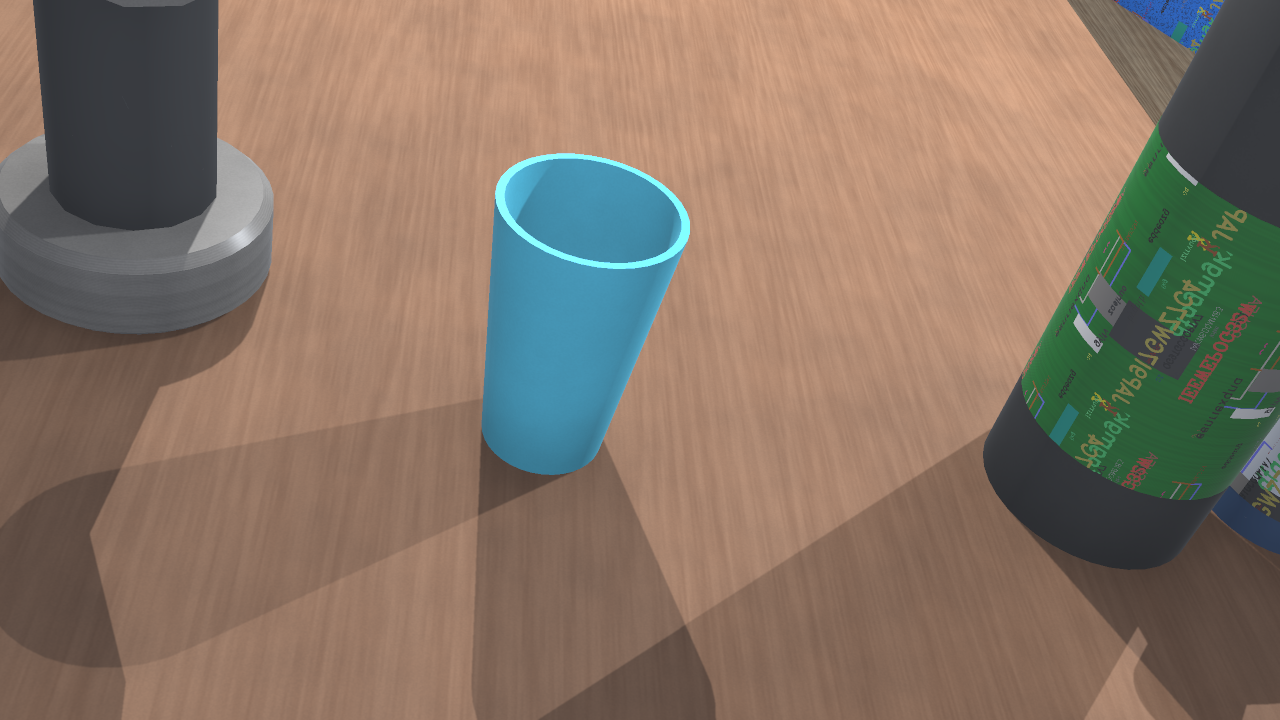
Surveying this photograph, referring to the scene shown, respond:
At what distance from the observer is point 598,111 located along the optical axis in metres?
0.677

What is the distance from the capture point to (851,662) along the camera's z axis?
0.430 m

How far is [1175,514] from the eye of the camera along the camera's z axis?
476 millimetres

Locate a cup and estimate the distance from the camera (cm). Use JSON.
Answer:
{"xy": [571, 304], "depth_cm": 40.5}

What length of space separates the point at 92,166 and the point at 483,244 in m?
0.171

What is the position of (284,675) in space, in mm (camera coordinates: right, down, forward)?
(-106, 94, 379)

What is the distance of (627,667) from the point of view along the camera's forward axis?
1.339 ft

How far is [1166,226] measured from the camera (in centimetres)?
42.3

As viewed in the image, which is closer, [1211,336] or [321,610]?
[321,610]

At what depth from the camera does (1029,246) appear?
0.668 metres

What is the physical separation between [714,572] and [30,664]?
0.217m

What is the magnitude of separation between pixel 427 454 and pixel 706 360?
13.4 centimetres

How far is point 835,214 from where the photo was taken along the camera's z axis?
0.650m

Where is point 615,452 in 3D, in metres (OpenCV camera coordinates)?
(-0.009, 0.035, 0.482)

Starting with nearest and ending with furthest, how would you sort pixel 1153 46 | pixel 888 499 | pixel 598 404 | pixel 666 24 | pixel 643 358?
pixel 598 404 < pixel 888 499 < pixel 643 358 < pixel 666 24 < pixel 1153 46

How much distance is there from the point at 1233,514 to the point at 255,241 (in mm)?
407

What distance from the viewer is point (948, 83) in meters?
0.801

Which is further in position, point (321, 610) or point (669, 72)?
point (669, 72)
